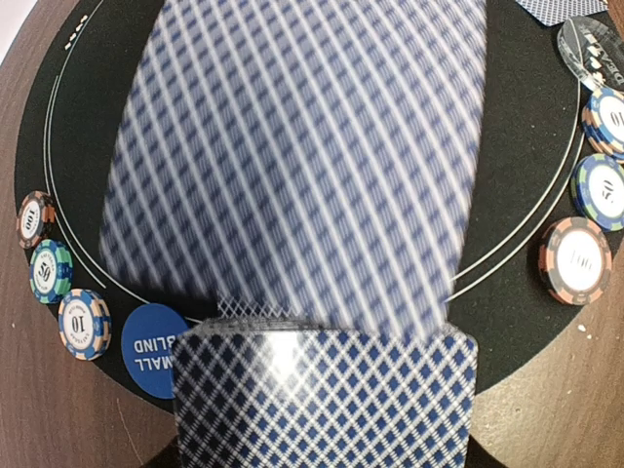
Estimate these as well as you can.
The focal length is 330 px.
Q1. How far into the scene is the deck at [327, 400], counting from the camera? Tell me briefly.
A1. The deck at [327, 400] sits 0.059 m from the camera.

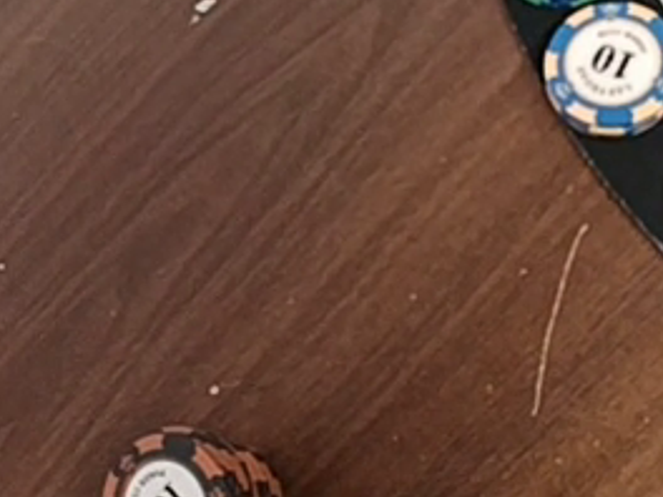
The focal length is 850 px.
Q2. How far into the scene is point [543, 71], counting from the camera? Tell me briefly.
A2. Point [543, 71] sits 0.243 m from the camera.

